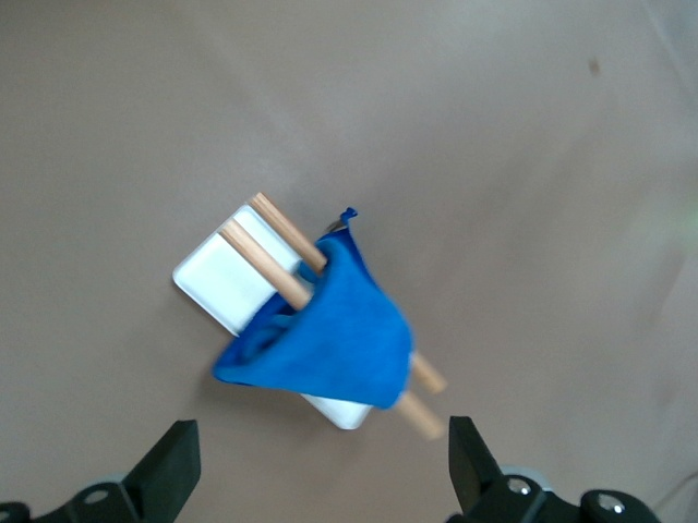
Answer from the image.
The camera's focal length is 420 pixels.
Tell me if the tool tip is pointed at the blue cloth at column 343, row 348 with no more than 2 centimeters of miss.
Yes.
Distance the end effector must still advance to draw level with the blue cloth (centimeters)?
14.0
